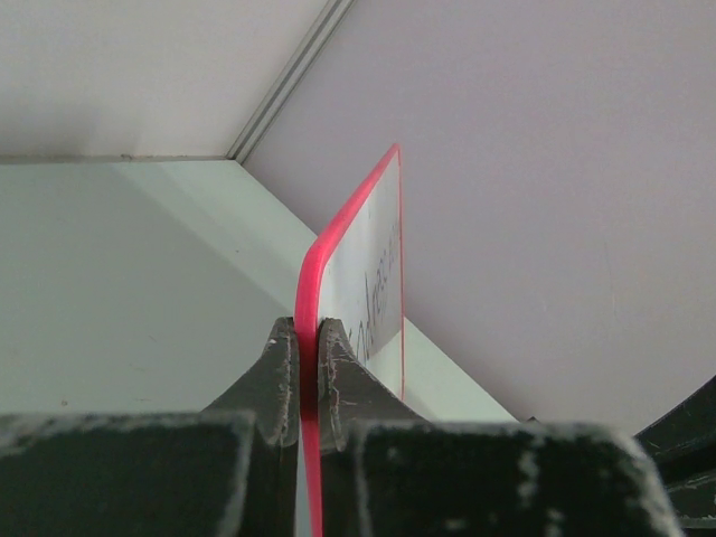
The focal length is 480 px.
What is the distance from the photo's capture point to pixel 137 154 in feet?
2.171

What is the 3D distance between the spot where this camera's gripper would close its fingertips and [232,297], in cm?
41.4

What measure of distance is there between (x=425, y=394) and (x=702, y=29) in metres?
0.618

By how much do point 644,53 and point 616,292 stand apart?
347mm

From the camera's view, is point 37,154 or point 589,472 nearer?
point 589,472

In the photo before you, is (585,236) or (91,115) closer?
(91,115)

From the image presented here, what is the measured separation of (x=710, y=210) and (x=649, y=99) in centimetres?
18.1

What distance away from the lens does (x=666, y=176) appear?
725 millimetres

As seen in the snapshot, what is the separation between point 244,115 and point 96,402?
0.620m

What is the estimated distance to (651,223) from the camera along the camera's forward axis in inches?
29.26

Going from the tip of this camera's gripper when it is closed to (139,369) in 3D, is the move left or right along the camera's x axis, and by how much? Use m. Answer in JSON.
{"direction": "left", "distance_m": 0.164}

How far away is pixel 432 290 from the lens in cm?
85.3

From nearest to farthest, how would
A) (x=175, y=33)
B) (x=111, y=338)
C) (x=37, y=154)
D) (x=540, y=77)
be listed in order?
(x=111, y=338)
(x=37, y=154)
(x=175, y=33)
(x=540, y=77)

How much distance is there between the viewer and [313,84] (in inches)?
32.99

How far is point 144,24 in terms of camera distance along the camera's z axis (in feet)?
1.659

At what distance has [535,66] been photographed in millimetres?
743

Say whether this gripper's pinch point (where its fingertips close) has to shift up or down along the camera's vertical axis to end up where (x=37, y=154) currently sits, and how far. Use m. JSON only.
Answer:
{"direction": "up", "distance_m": 0.147}

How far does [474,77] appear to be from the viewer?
768mm

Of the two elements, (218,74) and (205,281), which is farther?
(218,74)

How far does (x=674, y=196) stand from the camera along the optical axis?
0.728m

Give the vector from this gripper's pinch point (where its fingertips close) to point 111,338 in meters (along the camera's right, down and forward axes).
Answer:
(-0.190, 0.038, 0.232)

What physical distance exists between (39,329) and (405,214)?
0.607 metres

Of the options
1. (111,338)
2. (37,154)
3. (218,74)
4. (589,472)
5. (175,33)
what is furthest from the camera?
(218,74)

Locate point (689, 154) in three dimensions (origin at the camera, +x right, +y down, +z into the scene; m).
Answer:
(0.465, -0.160, 0.713)

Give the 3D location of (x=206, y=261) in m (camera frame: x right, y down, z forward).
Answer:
(-0.182, -0.009, 0.562)

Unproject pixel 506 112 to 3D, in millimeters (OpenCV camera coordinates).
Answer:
(228, -242, 766)

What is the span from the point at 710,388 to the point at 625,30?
0.676 meters
